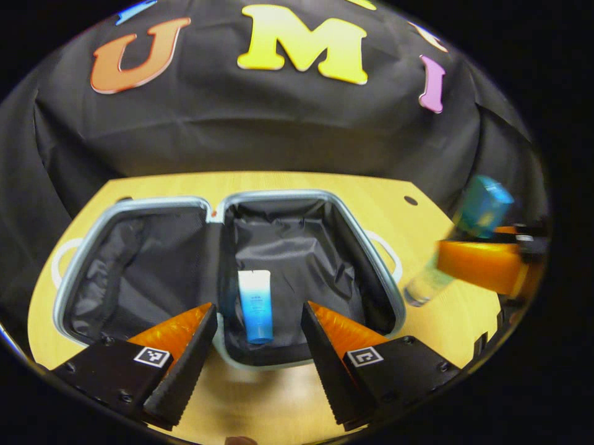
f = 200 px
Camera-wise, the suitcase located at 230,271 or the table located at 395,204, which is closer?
suitcase
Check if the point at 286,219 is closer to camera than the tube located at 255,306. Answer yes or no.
No.
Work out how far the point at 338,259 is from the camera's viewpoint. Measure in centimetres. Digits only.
31.6
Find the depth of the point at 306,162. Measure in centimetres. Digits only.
53.6
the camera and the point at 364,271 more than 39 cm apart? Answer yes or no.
No.
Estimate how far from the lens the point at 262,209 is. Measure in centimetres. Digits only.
34.0
